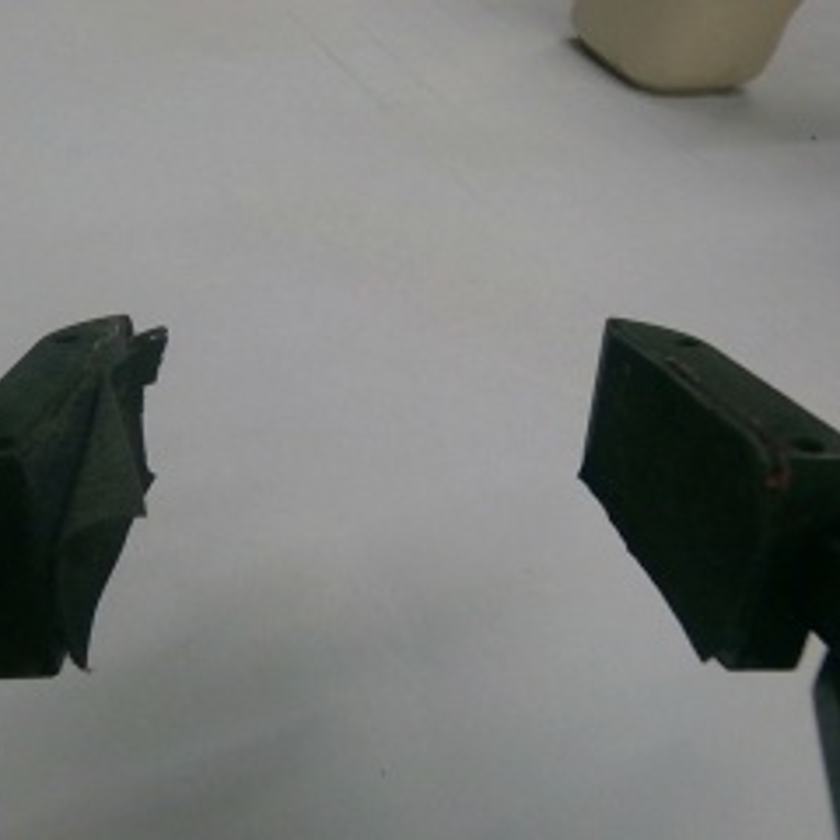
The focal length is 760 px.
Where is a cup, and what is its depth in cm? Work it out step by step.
Pixel: (680, 43)
Endpoints: (582, 47), (775, 47)
Apparent span = 775 − 582 = 193 px
True span ≈ 8.8 cm
Depth = focal length × true span / apparent span = 760 × 8.8 / 193 = 34.7 cm
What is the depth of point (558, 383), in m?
0.209
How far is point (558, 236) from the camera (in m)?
0.263
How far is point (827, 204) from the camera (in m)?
0.309
